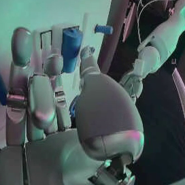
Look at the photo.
- the blue cylinder at pixel (71,49) z-depth: 5 inches.
- est. distance the spot at (67,34) to the spot at (8,48): 3 inches.
- the spot at (34,67)–the spot at (104,3) distance: 10 inches.
- the spot at (34,67) camera range: 4 inches.
- sensor-to-spot at (85,43) distance: 8 inches.
